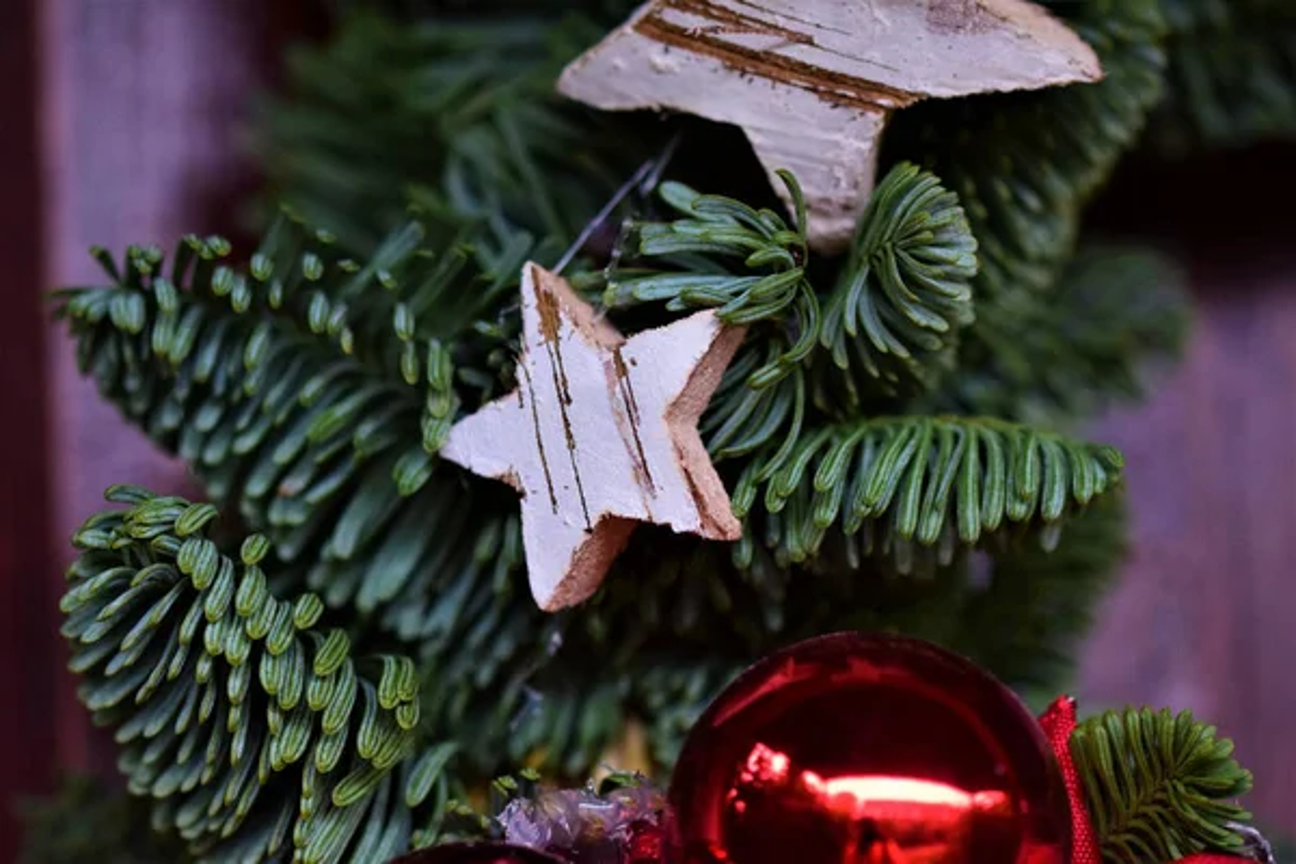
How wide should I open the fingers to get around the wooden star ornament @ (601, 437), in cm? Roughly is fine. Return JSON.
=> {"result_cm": 4}
